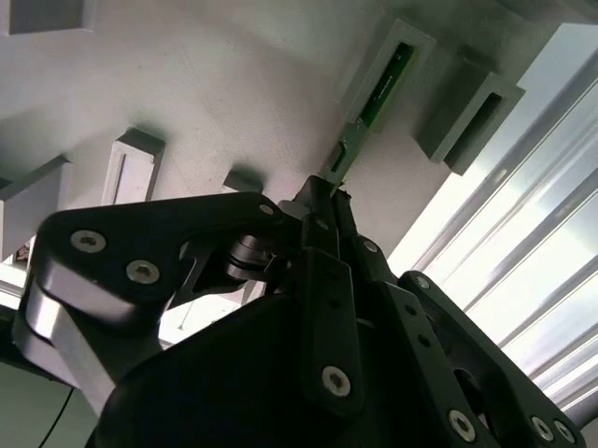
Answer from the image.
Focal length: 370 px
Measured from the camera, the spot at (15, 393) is 1190mm away.
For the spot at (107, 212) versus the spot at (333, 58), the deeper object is the spot at (333, 58).
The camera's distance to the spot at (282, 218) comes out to 119mm.
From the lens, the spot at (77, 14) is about 130mm away.
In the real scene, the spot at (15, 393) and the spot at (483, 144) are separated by 1559mm, point to point.
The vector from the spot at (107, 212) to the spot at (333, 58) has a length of 101mm.
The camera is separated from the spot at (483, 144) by 133mm.
